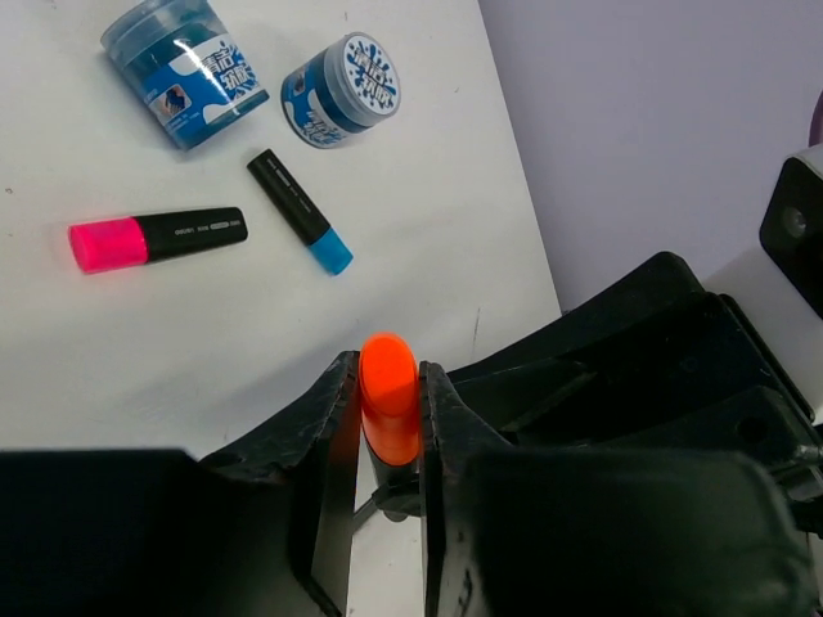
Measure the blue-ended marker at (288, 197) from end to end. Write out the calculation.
Physical size ≈ 10.5 cm
Opposite edges: (257, 156), (344, 269)
Size in the image = √((344 − 257)² + (269 − 156)²) = 143 px
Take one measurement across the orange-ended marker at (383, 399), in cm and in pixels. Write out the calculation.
Physical size ≈ 1.2 cm
Opposite edges: (361, 401), (418, 397)
Size in the image = √((418 − 361)² + (401 − 397)²) = 57 px
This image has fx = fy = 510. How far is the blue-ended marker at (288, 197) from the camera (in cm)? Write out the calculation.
Depth = focal length × physical size / size in the image = 510 × 10.5 / 143 = 37.4 cm
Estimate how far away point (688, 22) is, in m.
0.588
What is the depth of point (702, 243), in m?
0.655
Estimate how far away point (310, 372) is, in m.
0.382
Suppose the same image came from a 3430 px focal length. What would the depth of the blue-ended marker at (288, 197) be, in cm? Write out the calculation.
Depth = focal length × physical size / size in the image = 3430 × 10.5 / 143 = 251.9 cm
